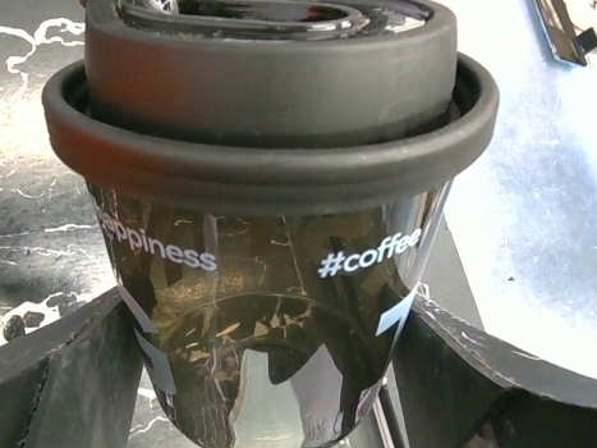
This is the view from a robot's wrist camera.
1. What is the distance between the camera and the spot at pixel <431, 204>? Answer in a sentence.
Its depth is about 3.5 inches.
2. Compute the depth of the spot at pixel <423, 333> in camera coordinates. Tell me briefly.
4.6 inches, roughly.
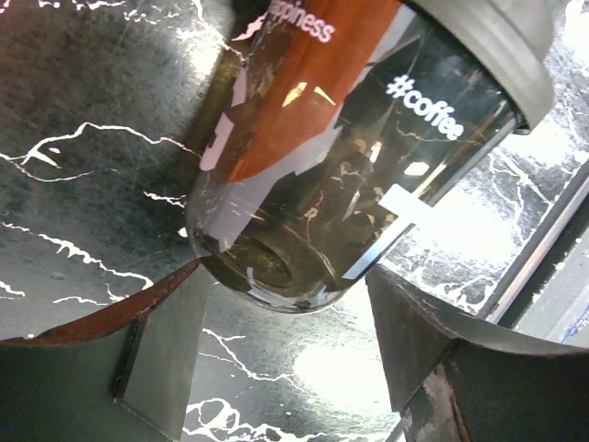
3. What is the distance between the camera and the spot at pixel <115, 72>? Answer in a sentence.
Its depth is about 5.0 inches.
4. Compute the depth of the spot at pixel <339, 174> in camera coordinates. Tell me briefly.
3.7 inches, roughly.
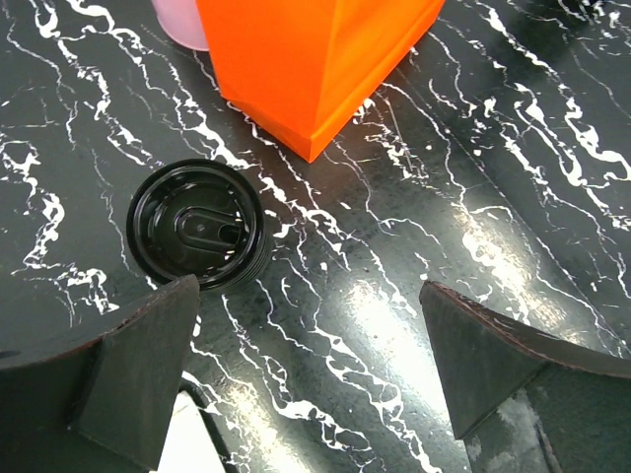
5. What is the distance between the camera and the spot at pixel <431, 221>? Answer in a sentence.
Its depth is about 14.1 inches.
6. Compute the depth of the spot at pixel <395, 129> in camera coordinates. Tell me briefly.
14.7 inches, roughly.
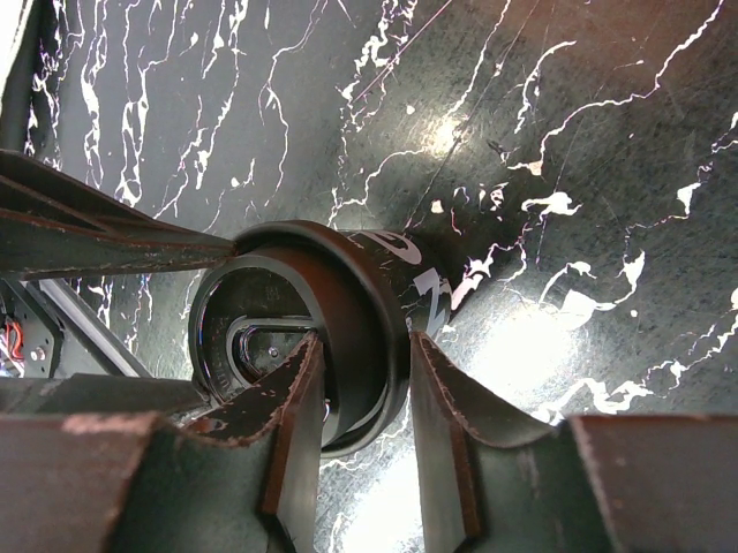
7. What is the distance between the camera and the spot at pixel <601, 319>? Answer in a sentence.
Its depth is about 7.8 inches.
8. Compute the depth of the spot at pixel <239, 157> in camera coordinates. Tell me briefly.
11.0 inches, roughly.
